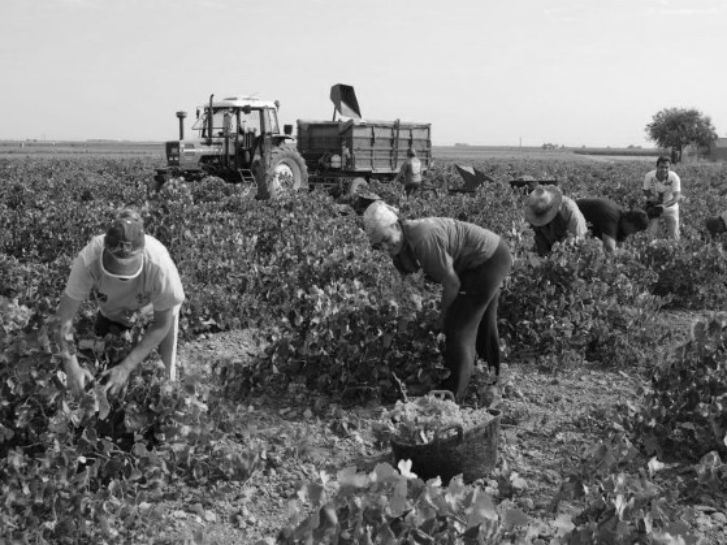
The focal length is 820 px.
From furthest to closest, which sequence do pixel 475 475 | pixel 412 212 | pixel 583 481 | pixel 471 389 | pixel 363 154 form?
pixel 363 154
pixel 412 212
pixel 471 389
pixel 475 475
pixel 583 481

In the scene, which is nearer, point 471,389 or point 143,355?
point 143,355

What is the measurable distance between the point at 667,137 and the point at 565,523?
276 ft

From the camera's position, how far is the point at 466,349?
185 inches

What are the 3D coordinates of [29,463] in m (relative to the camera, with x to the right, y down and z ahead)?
(-1.45, 0.83, 3.55)

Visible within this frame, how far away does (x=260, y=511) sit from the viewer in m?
3.81

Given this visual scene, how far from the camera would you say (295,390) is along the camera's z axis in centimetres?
531

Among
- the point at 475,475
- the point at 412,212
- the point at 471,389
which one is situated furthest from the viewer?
the point at 412,212

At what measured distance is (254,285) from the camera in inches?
292

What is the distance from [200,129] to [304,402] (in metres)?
11.8

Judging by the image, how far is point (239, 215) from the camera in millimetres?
10799

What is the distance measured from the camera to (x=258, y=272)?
24.3 feet

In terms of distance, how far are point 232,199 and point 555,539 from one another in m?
10.1

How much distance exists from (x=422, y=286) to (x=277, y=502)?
2757 mm

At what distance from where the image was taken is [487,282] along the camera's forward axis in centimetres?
466

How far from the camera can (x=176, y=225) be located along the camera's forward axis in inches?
299

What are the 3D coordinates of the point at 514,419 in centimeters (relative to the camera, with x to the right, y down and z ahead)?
(91, 88, 494)

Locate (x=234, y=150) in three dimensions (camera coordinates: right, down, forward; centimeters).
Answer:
(-250, -237, 1588)

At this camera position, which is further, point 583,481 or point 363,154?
point 363,154

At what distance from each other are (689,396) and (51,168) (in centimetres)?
2176

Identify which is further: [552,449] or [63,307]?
[552,449]

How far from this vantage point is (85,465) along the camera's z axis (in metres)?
3.68

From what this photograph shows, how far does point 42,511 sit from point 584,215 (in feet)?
17.8
